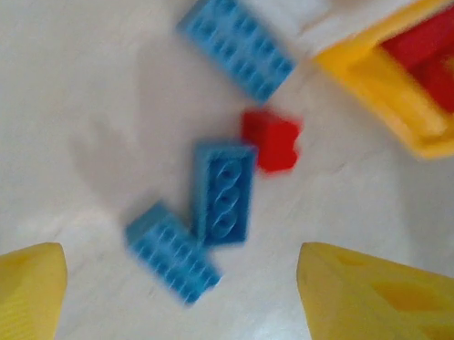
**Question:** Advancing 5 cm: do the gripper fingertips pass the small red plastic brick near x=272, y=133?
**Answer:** No

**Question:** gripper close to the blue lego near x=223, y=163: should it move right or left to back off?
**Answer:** Left

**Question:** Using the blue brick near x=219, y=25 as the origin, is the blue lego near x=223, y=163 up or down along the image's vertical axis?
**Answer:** Down

